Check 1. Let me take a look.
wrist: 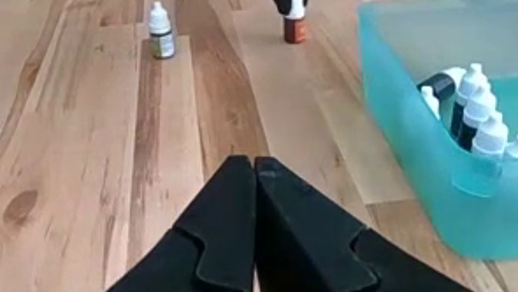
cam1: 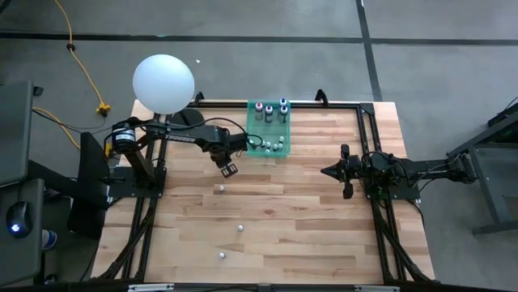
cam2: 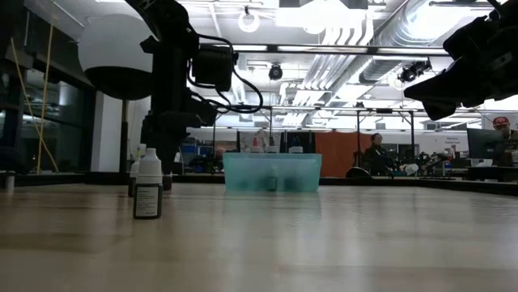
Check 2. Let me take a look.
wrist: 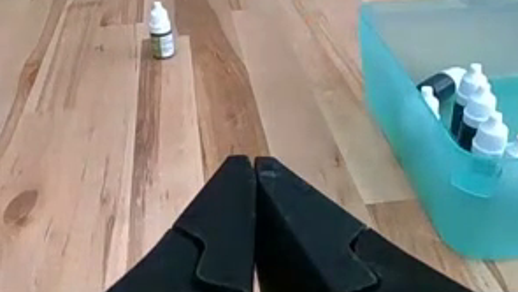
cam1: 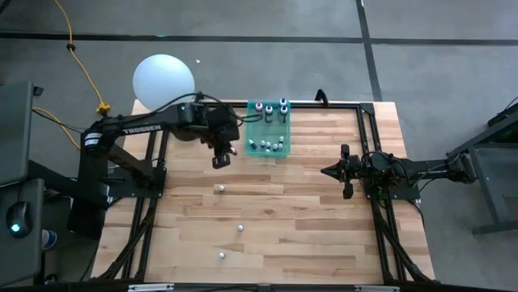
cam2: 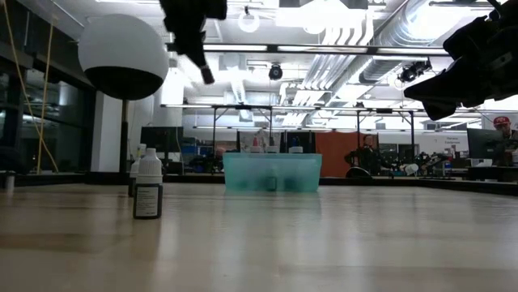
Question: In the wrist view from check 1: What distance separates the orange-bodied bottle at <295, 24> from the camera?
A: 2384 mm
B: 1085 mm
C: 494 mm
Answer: C

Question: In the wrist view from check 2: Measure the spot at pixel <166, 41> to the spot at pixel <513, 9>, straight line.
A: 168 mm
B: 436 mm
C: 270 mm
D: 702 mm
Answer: C

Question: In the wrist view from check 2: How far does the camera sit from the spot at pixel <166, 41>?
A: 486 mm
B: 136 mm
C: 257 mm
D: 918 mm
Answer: A

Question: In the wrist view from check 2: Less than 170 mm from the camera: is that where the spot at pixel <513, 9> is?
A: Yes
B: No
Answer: B

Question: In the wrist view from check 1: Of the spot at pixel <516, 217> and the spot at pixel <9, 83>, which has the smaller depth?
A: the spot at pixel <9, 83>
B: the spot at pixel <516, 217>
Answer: B

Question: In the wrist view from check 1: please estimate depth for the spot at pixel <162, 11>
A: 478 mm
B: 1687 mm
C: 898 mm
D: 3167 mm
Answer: A

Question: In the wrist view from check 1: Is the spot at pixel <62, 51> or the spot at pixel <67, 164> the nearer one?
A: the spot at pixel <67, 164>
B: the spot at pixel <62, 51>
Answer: A

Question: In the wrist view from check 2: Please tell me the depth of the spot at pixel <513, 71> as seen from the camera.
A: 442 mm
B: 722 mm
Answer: A

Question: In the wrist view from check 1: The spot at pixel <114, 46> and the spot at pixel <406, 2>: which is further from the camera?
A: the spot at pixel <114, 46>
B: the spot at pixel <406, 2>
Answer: A

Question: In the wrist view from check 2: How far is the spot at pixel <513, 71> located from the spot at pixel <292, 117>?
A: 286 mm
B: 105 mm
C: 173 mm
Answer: C

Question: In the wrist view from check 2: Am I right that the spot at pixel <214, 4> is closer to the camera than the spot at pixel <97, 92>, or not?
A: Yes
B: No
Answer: B

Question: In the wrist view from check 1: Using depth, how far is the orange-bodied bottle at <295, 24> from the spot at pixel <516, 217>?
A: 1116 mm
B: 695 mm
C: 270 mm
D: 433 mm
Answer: C

